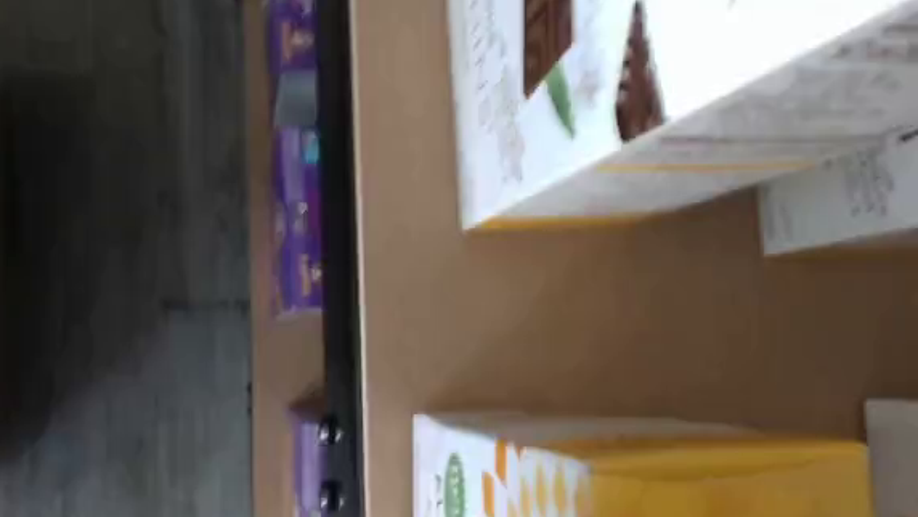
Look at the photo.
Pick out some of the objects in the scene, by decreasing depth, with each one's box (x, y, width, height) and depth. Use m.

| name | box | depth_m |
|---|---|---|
| purple package | [273, 127, 50, 188] | 0.708 |
| white cardboard box | [759, 130, 159, 125] | 0.246 |

